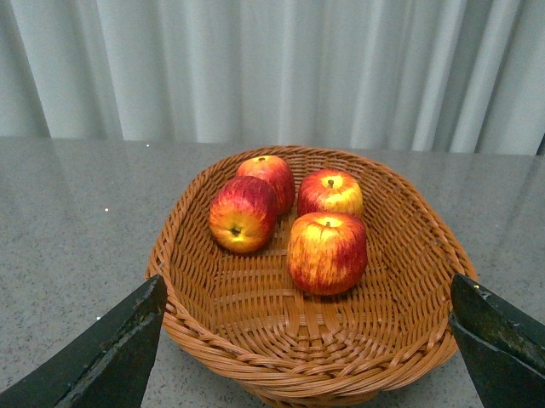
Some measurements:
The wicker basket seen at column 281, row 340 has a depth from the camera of 25.2 centimeters.
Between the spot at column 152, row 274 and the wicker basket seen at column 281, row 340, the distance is 10.6 centimeters.
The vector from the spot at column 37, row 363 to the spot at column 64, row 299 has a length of 6.4 centimeters.
